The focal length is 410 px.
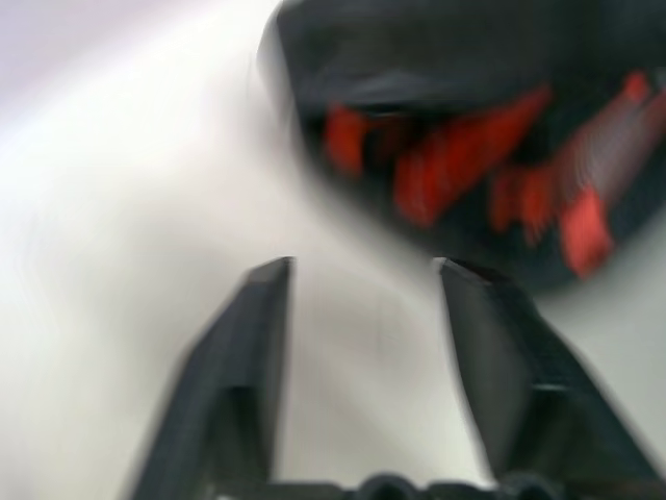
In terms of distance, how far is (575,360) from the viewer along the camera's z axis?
6.4cm

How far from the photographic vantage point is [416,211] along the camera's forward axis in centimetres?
15.5

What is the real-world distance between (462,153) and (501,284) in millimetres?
89

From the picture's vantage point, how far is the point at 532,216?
14.6cm

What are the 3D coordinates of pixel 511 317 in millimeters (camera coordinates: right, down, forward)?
(30, 11, 68)

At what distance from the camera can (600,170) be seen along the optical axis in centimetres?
14.0

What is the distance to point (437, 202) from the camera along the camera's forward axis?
15.5 centimetres

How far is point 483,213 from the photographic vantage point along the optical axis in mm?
152

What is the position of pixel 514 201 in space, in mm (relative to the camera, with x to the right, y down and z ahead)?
(67, -19, 150)

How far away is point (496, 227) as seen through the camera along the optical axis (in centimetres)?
14.9

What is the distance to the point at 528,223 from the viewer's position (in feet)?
0.48

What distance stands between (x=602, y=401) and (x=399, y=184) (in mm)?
107

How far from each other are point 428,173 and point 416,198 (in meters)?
0.01

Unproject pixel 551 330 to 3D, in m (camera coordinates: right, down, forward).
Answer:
(0.036, 0.013, 0.067)

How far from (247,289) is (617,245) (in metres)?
0.12

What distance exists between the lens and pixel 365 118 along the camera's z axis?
148 millimetres

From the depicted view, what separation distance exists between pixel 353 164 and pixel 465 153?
0.04 metres
